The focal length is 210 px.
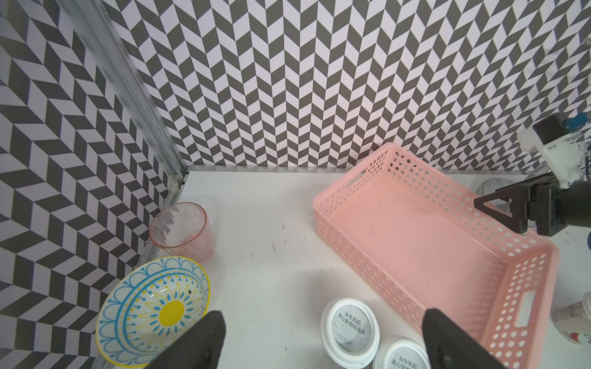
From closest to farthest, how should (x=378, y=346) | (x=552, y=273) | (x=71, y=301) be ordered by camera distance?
(x=378, y=346) < (x=71, y=301) < (x=552, y=273)

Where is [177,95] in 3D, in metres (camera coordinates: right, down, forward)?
(-0.247, -0.174, 0.388)

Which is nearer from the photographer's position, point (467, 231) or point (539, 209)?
point (539, 209)

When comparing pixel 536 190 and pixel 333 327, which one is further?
pixel 536 190

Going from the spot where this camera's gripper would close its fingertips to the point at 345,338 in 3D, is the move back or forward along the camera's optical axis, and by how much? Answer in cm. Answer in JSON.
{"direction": "forward", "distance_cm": 15.1}

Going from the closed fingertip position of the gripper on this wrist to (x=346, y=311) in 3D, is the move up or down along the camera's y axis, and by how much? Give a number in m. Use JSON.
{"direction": "down", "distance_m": 0.089}

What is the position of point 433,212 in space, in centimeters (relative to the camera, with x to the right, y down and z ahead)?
(28.4, 3.8, 47.3)

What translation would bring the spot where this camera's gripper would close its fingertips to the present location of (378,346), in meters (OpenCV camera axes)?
(0.082, 0.118, 0.149)

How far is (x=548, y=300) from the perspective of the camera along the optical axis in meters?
0.293

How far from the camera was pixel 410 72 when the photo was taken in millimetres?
383

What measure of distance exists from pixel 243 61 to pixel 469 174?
0.620m

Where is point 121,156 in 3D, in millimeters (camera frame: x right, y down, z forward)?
(-320, -61, 353)

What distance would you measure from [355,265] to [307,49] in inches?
13.90

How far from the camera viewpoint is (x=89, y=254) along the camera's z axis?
0.292 meters

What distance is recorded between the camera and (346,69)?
1.220 ft

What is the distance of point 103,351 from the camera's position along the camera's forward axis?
23.0 cm

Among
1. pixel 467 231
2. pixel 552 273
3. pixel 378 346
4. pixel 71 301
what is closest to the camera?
pixel 378 346

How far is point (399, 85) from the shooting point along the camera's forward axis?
399 millimetres

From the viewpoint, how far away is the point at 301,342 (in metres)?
0.297

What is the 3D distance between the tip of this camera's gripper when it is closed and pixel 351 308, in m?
0.197

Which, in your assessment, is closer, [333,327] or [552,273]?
[333,327]

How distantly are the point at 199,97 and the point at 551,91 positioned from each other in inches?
27.87

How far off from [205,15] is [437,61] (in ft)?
1.286

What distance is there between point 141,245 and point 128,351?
0.208 metres

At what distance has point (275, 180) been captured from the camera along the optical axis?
0.487 metres

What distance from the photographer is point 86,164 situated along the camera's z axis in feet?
0.961

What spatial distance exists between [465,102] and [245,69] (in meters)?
0.444
